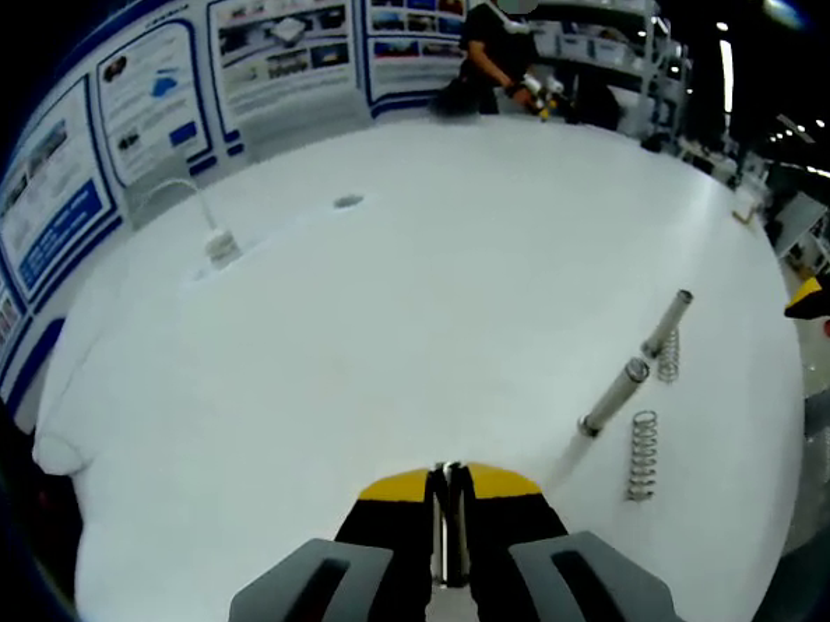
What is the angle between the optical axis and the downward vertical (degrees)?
46°
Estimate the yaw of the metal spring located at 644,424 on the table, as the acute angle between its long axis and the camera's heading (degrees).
29°
